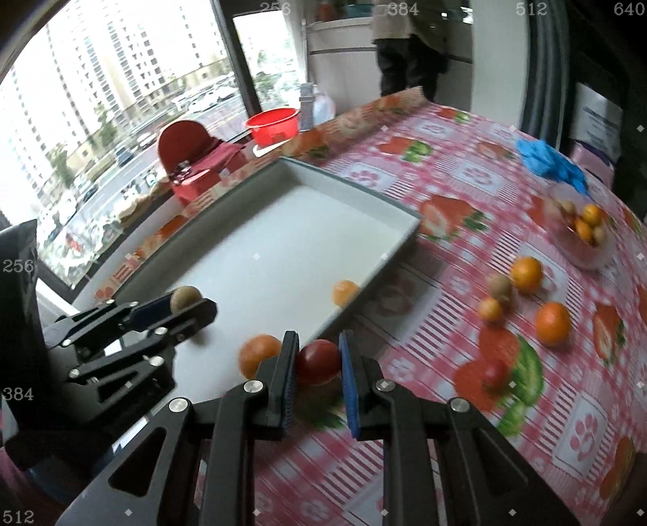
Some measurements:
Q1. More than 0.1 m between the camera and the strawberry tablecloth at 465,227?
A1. yes

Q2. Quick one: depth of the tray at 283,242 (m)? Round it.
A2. Looks like 0.26 m.

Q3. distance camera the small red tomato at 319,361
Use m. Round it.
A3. Estimated at 0.10 m.

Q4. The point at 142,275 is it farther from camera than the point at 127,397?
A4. yes

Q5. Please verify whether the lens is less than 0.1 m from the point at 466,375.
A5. no

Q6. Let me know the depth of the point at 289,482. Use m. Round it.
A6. The depth is 0.13 m.

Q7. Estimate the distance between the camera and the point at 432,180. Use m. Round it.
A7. The depth is 0.29 m.

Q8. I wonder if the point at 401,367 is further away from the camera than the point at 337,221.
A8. no

